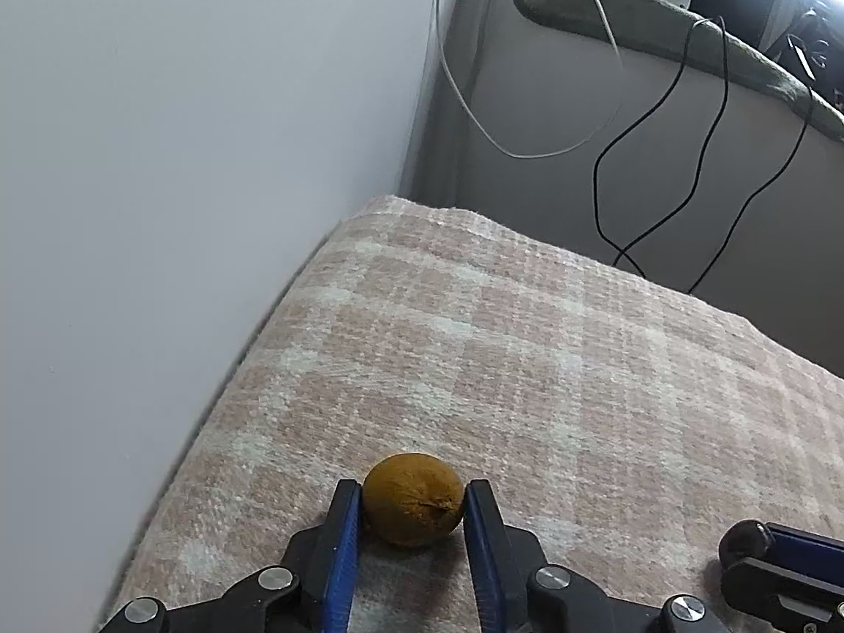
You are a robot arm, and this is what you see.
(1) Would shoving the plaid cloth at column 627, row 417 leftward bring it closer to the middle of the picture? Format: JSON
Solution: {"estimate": "yes"}
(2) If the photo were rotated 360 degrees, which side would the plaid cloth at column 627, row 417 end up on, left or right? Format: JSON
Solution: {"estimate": "right"}
